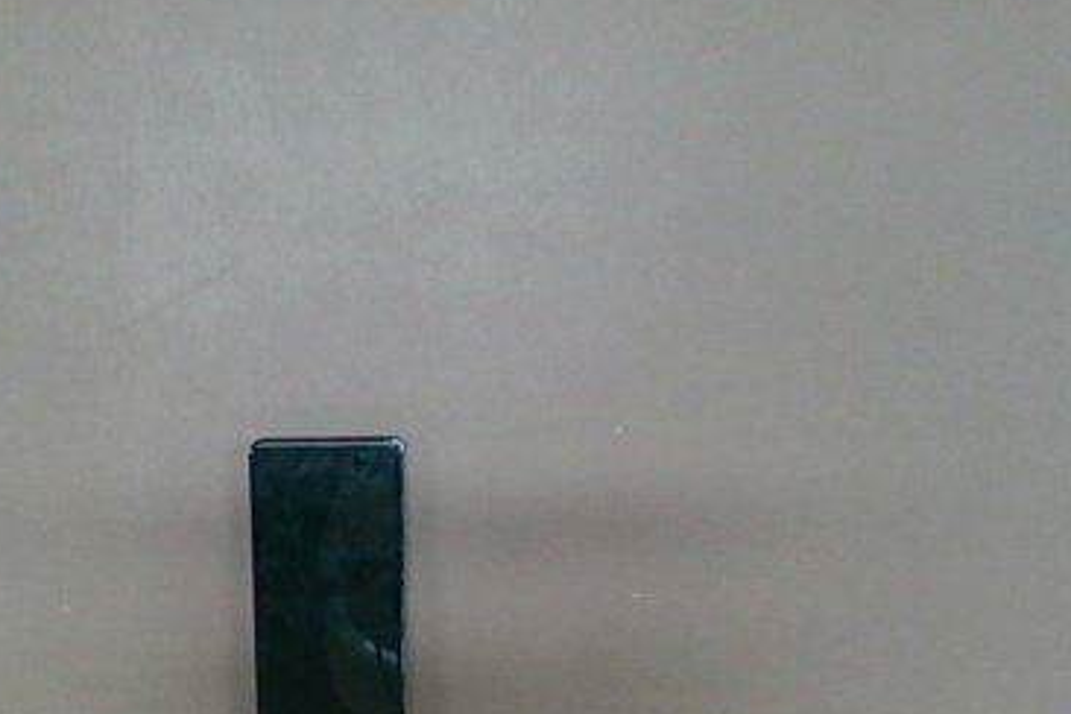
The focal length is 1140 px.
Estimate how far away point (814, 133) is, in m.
0.50
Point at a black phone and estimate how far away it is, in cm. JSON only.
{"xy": [326, 493], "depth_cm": 53.0}
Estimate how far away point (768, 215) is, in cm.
51.0
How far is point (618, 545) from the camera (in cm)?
53.7
